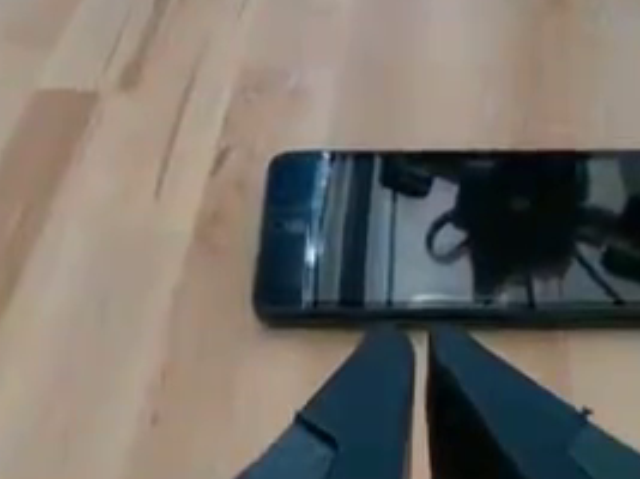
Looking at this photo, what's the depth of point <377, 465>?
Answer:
Looking through the camera, point <377, 465> is about 6.5 centimeters away.
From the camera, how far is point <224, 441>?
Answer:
Point <224, 441> lies at roughly 23.9 centimeters from the camera.
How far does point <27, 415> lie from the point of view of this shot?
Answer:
Point <27, 415> has a depth from the camera of 25.1 centimeters.
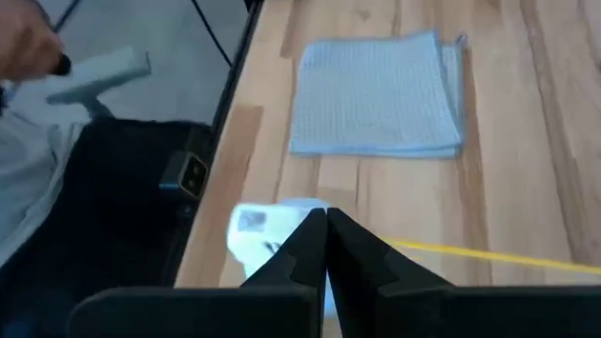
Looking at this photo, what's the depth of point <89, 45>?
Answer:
Looking through the camera, point <89, 45> is about 187.3 centimeters away.
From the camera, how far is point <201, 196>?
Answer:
Point <201, 196> lies at roughly 38.5 centimeters from the camera.
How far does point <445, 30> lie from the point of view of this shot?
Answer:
Point <445, 30> has a depth from the camera of 45.7 centimeters.
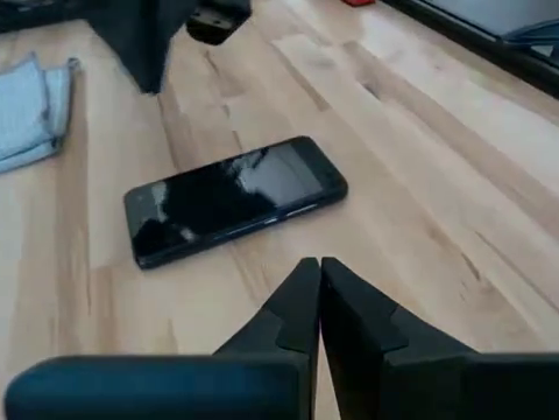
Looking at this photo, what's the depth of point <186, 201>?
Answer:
Looking through the camera, point <186, 201> is about 28.3 centimeters away.
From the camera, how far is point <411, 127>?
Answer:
Point <411, 127> lies at roughly 33.8 centimeters from the camera.
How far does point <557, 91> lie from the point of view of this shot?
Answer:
Point <557, 91> has a depth from the camera of 35.7 centimeters.
